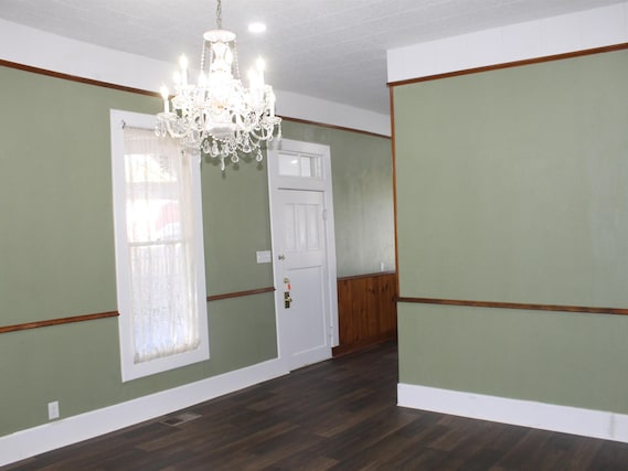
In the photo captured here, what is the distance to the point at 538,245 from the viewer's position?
3.92m

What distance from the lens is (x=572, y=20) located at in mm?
3739

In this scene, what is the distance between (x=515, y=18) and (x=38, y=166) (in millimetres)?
3461

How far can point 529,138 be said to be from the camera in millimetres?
3953

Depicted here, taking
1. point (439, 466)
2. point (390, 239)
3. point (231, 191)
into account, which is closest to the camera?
point (439, 466)

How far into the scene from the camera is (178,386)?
462 centimetres

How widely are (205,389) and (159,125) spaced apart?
262 cm

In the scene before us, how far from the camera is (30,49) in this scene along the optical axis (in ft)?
12.4

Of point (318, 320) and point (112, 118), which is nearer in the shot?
point (112, 118)

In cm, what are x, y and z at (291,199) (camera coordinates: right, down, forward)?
(-23, -39, 586)

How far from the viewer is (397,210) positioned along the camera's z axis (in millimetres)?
4532

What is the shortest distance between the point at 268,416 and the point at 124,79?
2871 mm

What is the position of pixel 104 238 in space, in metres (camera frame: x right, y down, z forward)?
(-1.57, 0.02, 4.17)

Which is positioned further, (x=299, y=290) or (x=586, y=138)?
(x=299, y=290)

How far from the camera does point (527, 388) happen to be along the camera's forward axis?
3973 millimetres

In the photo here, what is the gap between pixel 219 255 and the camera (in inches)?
198

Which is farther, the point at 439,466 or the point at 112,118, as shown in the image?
the point at 112,118

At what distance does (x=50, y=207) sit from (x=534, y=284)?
3.46m

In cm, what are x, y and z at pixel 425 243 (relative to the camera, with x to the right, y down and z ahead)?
(89, 6, 441)

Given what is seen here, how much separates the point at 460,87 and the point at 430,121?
34 centimetres

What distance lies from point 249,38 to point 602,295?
10.0 feet

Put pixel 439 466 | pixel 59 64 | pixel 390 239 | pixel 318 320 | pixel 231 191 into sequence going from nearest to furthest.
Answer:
1. pixel 439 466
2. pixel 59 64
3. pixel 231 191
4. pixel 318 320
5. pixel 390 239

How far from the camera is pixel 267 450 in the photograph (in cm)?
369
